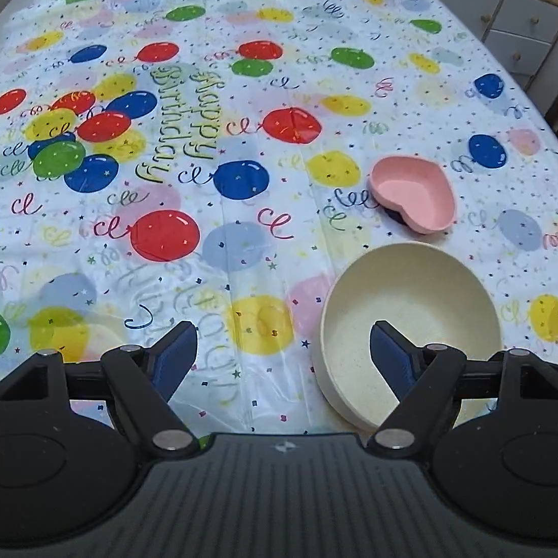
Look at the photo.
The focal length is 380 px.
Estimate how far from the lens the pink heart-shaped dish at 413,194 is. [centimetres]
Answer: 30.0 cm
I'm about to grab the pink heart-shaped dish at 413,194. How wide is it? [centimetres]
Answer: 7.8 cm
